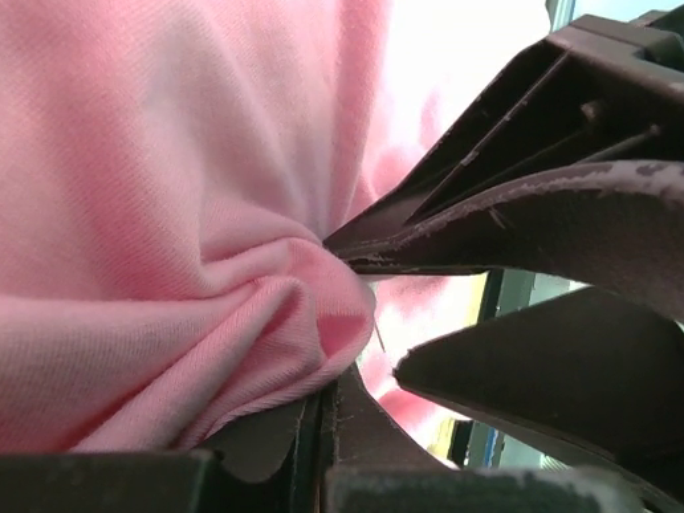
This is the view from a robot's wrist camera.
lens-to-point (341,383) distance	109 mm
closer to viewer point (389,135) vs point (219,179)	Point (219,179)
point (276,322) z-depth	99 mm
point (533,211) distance from point (191,304)	57 mm
distance camera to point (533,211)	74 mm
point (191,304) z distance from camera	89 mm
distance camera to point (651,21)	104 mm
